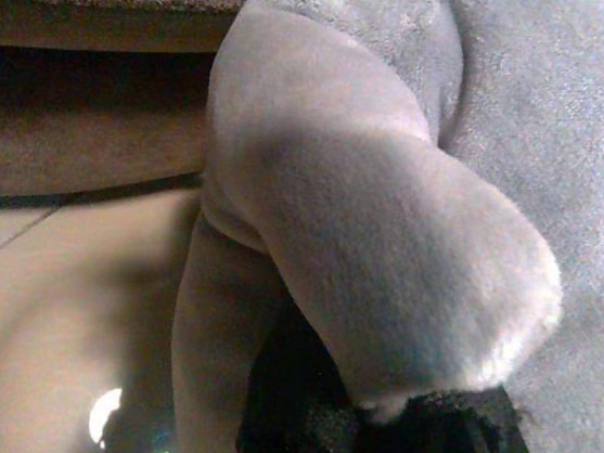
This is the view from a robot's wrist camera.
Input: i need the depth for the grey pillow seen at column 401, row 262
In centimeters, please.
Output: around 5.4 centimeters
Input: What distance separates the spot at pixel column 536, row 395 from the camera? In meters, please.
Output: around 0.080 meters
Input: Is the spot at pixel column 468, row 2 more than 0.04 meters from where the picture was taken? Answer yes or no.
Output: yes
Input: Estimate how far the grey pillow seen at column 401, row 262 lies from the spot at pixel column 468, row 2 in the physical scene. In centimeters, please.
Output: around 7.6 centimeters
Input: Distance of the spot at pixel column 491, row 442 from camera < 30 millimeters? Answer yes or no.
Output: no
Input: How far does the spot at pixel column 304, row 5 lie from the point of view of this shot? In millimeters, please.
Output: around 97 millimeters
